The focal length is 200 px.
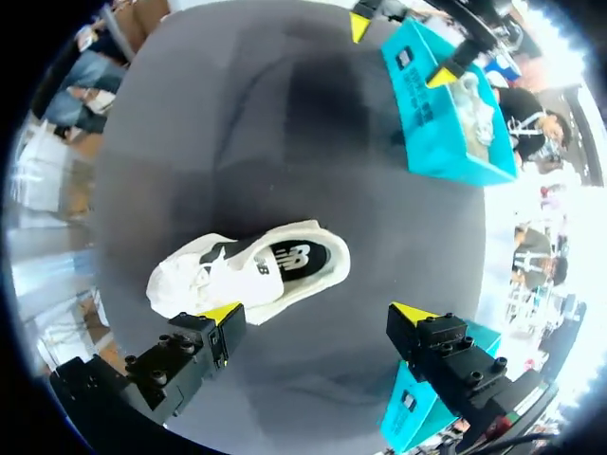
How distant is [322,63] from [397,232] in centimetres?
37.6

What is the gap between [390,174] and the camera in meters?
0.342

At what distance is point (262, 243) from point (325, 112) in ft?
0.836

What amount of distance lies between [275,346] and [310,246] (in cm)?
19.0

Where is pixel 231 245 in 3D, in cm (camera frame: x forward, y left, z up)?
(22.5, 10.2, -1.4)

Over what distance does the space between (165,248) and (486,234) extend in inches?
30.68

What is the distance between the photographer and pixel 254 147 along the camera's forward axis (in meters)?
0.279

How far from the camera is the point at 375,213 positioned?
33.6 cm

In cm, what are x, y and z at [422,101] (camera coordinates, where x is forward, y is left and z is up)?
(27.5, -19.6, 24.5)

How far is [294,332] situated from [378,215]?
248 millimetres

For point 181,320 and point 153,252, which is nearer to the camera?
point 181,320

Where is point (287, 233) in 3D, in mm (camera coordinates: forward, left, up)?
(220, 33, -1)

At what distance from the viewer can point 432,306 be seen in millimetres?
387

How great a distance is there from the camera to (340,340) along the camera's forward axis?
0.328m

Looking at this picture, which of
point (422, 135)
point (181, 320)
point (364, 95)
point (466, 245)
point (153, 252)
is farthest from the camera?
point (466, 245)

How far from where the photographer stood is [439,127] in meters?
0.256

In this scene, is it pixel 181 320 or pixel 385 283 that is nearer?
pixel 181 320

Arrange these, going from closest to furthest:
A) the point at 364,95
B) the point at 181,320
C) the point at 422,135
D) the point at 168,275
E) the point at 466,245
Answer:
the point at 181,320, the point at 168,275, the point at 422,135, the point at 364,95, the point at 466,245

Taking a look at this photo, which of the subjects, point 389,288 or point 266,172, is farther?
point 389,288

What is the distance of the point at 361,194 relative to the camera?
1.075 ft

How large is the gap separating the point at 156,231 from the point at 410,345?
1.133ft

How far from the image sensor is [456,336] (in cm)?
6.0

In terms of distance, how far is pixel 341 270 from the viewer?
8.05 inches
